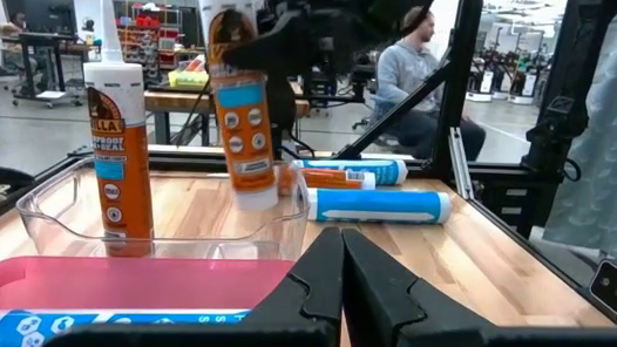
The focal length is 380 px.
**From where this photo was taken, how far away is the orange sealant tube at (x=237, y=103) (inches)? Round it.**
Somewhere near 15 in.

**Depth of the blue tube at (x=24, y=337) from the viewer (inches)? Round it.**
The camera is 11 in from the blue tube at (x=24, y=337).

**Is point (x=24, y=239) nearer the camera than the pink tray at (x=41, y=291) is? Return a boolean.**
false

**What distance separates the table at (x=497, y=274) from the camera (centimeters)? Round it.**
Depth: 48 cm.

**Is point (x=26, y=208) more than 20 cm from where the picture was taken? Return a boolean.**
true

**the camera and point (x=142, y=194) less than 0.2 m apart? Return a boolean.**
false

